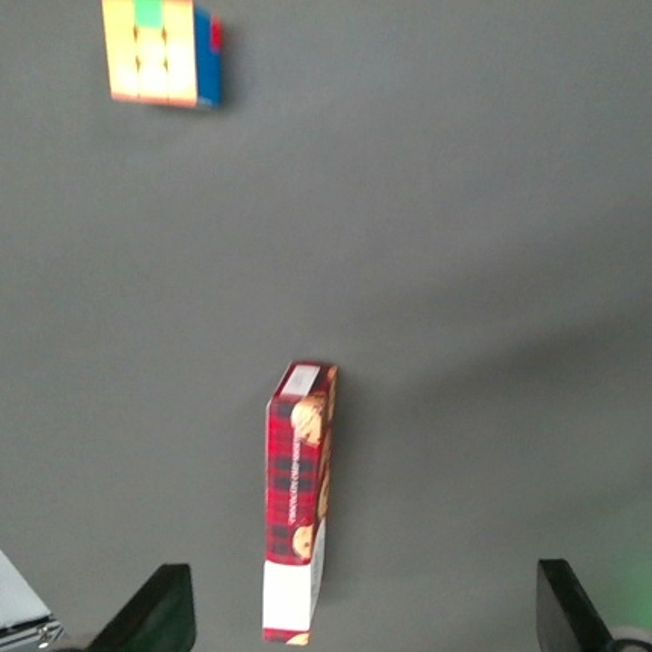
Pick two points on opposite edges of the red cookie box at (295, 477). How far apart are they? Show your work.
Actual span ≈ 24.0 cm
Opposite edges: (283, 641), (304, 361)
Apparent span = sqrt((304 - 283)^2 + (641 - 361)^2) = 281 px
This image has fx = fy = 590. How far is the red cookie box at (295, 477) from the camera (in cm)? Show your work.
Distance = focal length * actual span / apparent span = 590 * 24.0 / 281 = 50.4 cm
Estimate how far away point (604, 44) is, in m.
0.425
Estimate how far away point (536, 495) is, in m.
0.566
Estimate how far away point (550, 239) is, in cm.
47.6
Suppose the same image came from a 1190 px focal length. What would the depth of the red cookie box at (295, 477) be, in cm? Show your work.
Distance = focal length * actual span / apparent span = 1190 * 24.0 / 281 = 101.6 cm
